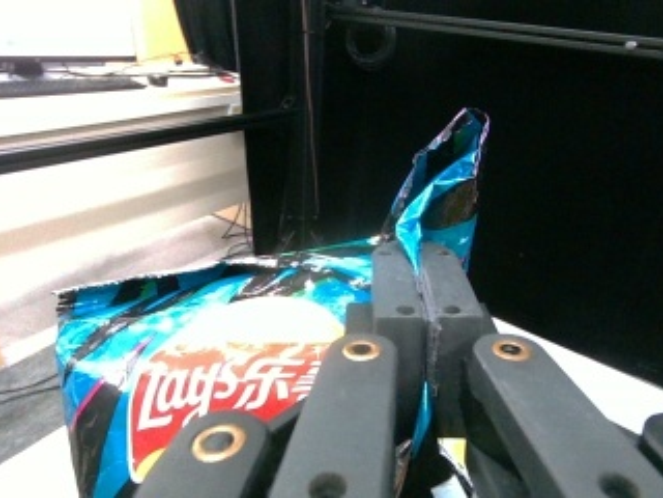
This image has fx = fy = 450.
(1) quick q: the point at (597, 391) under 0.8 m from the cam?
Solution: yep
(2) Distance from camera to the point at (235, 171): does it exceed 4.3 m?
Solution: nope
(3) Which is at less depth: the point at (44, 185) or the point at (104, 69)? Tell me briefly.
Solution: The point at (44, 185), by the look of it.
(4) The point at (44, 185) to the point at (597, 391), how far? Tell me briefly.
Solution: About 1.47 m apart.
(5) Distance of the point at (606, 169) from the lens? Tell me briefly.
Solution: Maybe 1.17 m.
